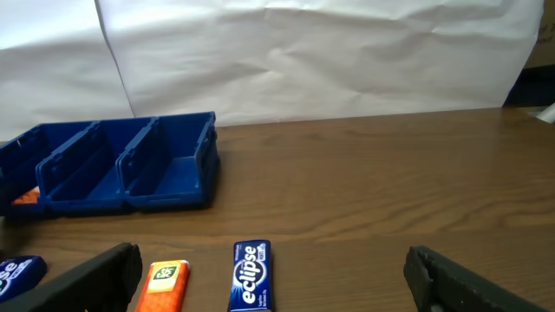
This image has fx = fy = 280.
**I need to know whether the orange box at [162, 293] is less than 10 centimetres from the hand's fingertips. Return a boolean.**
false

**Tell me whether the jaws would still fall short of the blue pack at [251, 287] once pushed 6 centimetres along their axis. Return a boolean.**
true

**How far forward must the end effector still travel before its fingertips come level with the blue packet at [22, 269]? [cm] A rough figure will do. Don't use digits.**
twelve centimetres

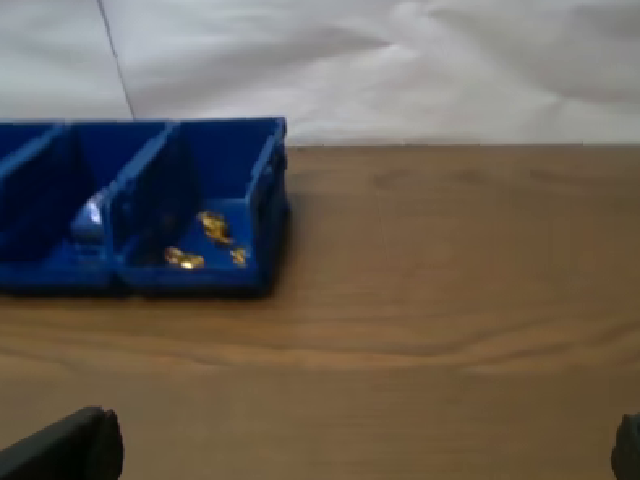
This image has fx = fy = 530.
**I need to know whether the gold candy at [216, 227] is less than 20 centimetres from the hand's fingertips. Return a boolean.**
false

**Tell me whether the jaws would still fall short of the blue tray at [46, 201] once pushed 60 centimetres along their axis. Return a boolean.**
false

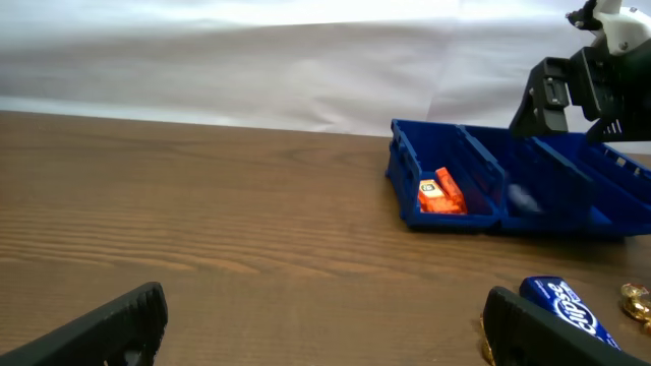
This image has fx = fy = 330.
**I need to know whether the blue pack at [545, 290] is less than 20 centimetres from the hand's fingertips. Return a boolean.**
false

